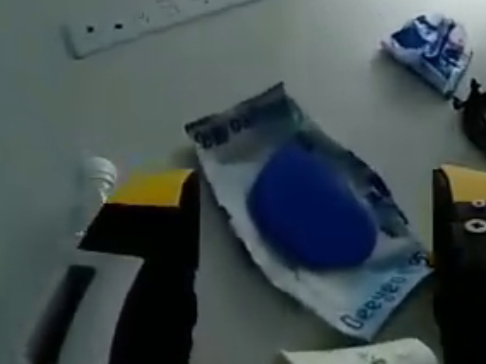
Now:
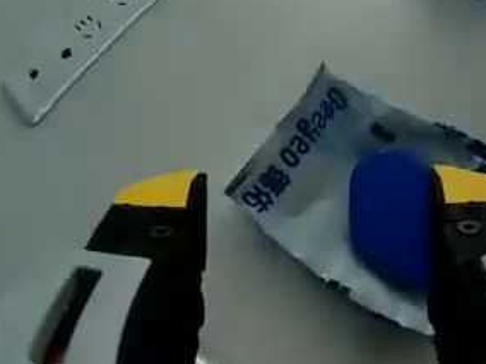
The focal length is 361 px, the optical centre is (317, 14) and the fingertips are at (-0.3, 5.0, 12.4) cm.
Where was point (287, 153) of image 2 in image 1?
[235, 122]
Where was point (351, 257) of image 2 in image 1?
[246, 203]
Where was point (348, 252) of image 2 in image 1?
[243, 200]
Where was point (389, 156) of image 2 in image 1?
[304, 158]
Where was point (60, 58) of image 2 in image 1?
[113, 27]
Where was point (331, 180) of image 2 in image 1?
[256, 153]
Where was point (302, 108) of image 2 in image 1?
[256, 101]
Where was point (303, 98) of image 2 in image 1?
[260, 95]
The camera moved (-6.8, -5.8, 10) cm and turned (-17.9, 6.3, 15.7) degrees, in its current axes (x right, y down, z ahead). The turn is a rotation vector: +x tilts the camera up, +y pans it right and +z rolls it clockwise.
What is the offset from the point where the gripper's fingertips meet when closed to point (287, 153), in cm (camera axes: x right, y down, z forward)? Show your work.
Match in image 1: (235, 122)
Lens distortion: small
With the camera's turn undone = (235, 122) rotated by (17.9, -6.3, -15.7) degrees = (214, 32)
Shift in y = 32 - 153 = -121 px
Pixels from centre = 32 - 14 = 18 px
Depth = (focal length * move down - pixels from centre * move ahead) / shift = (361 * (-5.8) - 18 * 10) / (-121) = (-2093.8 - 180) / (-121) = -2273.8 / (-121) = 18.8 cm
Right of the camera ~ -1.6 cm
Down from the camera ~ 7.7 cm
Offset = (right, down, depth) - fingertips = (-1.6, 7.7, 18.8) - (-0.3, 5.0, 12.4) = (-1.3, 2.7, 6.4) cm
Between the fingers? no
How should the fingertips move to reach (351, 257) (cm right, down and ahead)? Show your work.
Match in image 1: (246, 203)
Lens distortion: too large to triangulate
Depth ~ 16.4 cm
Right of the camera ~ 1.9 cm
Down from the camera ~ 13.3 cm
Offset = (right, down, depth) - fingertips = (1.9, 13.3, 16.4) - (-0.3, 5.0, 12.4) = (2.2, 8.3, 4.0) cm
Between the fingers? no
